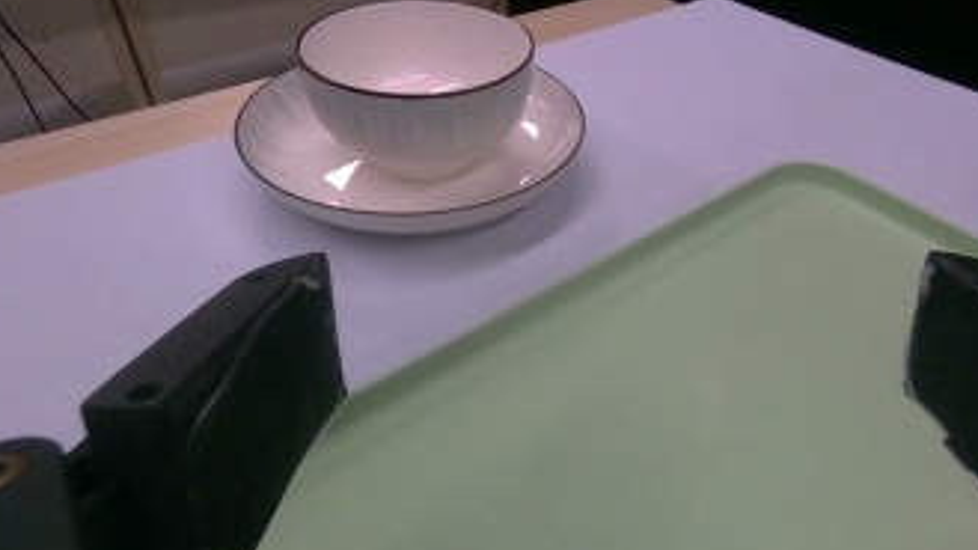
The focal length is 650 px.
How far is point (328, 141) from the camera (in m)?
0.361
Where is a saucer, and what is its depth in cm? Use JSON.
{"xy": [304, 165], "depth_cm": 34.0}
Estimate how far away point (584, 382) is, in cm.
24.7
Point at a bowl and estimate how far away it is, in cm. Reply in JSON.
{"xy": [414, 66], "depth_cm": 36.0}
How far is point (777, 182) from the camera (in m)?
0.359
